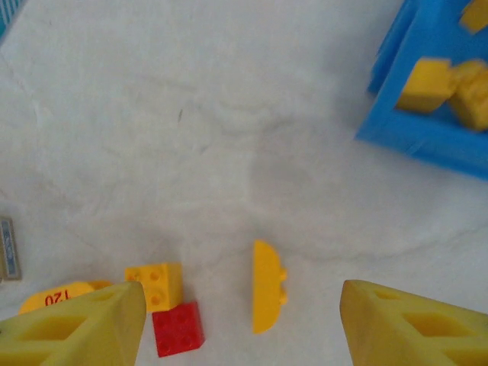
If the image is cropped to the columns between its right edge and the small red brick seen at (178, 328)'s center, is the yellow half-round brick seen at (267, 286)'s center inside the crop?
(a) no (b) yes
(b)
Looking from the camera, on which side of the small red brick seen at (178, 328) would you fail to find the yellow half-round brick seen at (267, 286), left or right?
(a) right (b) left
(b)
